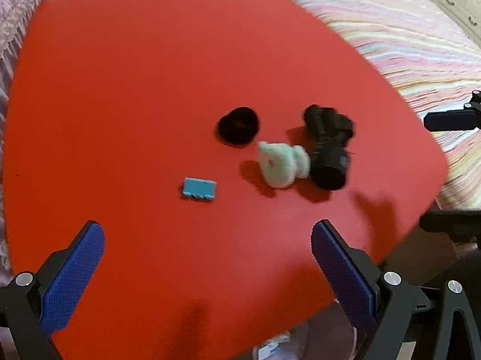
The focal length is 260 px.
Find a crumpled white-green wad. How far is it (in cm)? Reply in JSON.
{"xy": [283, 162], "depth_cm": 20.2}
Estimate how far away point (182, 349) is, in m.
0.14
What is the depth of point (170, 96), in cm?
27.3
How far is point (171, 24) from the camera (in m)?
0.36
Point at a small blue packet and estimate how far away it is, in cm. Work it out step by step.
Pixel: (199, 188)
Endpoints: (182, 186), (215, 191)
Size in pixels = √((215 − 182)² + (191 − 186)²) = 33 px
True size ≈ 2.7 cm
Depth = focal length × true size ÷ size in pixels = 260 × 2.7 ÷ 33 = 21.3 cm
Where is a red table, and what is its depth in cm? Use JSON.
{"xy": [130, 72], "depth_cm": 29.5}
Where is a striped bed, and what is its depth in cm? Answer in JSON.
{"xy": [372, 10], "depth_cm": 64.9}
